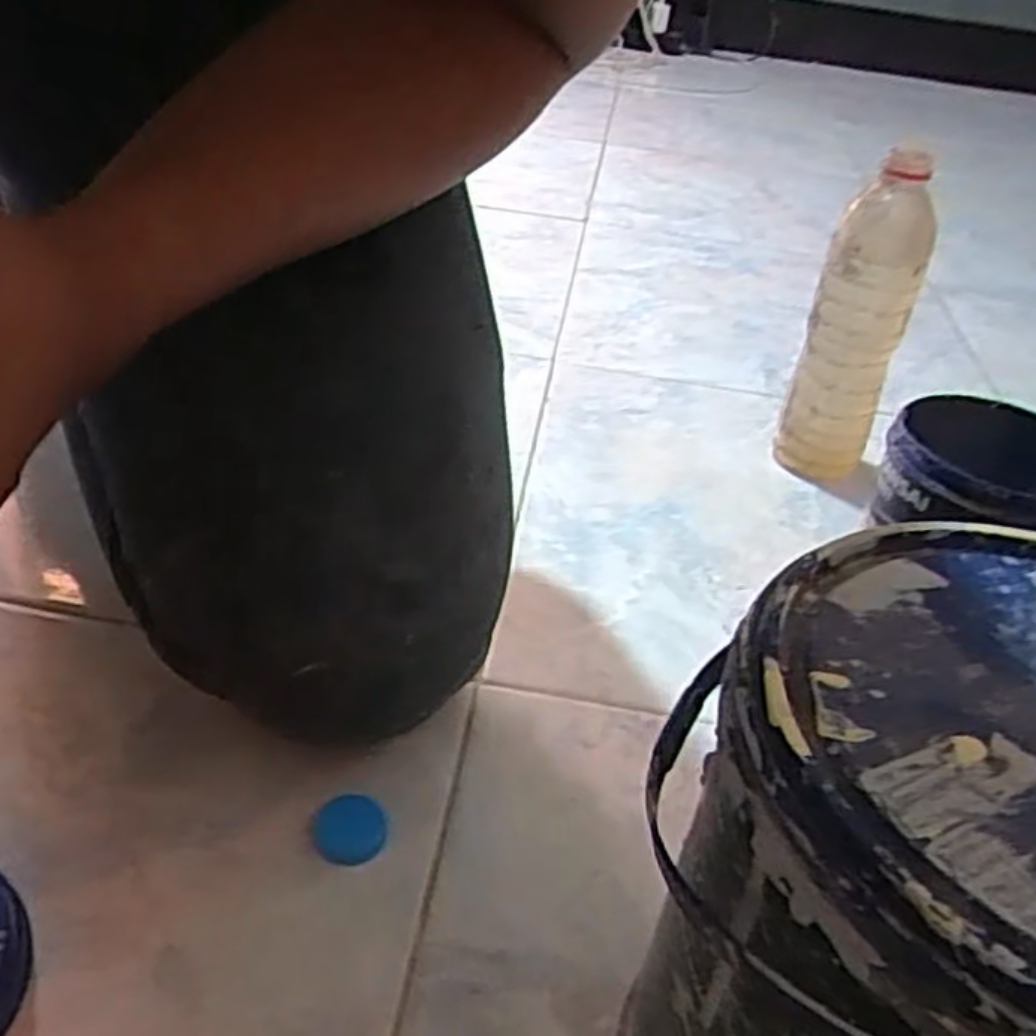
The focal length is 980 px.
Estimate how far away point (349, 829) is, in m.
0.415
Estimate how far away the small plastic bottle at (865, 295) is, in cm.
66.4
